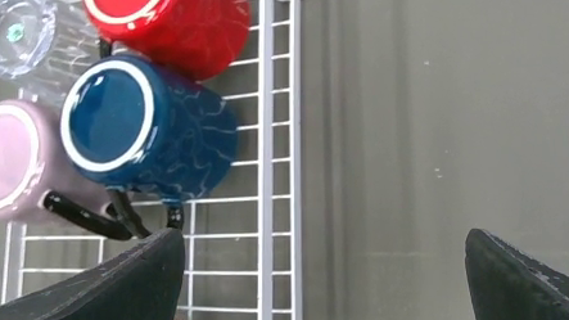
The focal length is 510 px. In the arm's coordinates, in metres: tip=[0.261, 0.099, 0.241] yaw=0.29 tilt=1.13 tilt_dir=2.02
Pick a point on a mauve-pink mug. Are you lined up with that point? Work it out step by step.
Mauve-pink mug: at (16, 172)
Where the gripper would land if it went straight down: (430, 269)
Gap right in the picture ≈ -0.246 m
Gap up in the picture ≈ 0.060 m
Picture right, in the arm's axes = (cos(yaw), sin(yaw)) = (cos(0.29), sin(0.29)) = (0.958, 0.286)
Picture up, in the arm's axes = (-sin(yaw), cos(yaw)) = (-0.286, 0.958)
Move = gap right * picture right + gap up * picture up = -0.246 * (0.958, 0.286) + 0.060 * (-0.286, 0.958) = (-0.253, -0.013) m
Target = tip + move = (0.261, 0.099) + (-0.253, -0.013) = (0.008, 0.086) m
Length of the move = sqrt((-0.253)^2 + (-0.013)^2) = 0.253 m
Lined up (within 0.02 m)? 0.253 >= 0.02, so no
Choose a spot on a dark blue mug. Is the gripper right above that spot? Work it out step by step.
Dark blue mug: at (144, 129)
Where the gripper would land if it went straight down: (430, 269)
Gap right in the picture ≈ -0.146 m
Gap up in the picture ≈ 0.078 m
Picture right, in the arm's axes = (cos(yaw), sin(yaw)) = (cos(0.29), sin(0.29)) = (0.958, 0.286)
Picture up, in the arm's axes = (-sin(yaw), cos(yaw)) = (-0.286, 0.958)
Move = gap right * picture right + gap up * picture up = -0.146 * (0.958, 0.286) + 0.078 * (-0.286, 0.958) = (-0.162, 0.033) m
Target = tip + move = (0.261, 0.099) + (-0.162, 0.033) = (0.099, 0.132) m
Length of the move = sqrt((-0.162)^2 + 0.033^2) = 0.165 m
Lined up (within 0.02 m)? 0.165 >= 0.02, so no
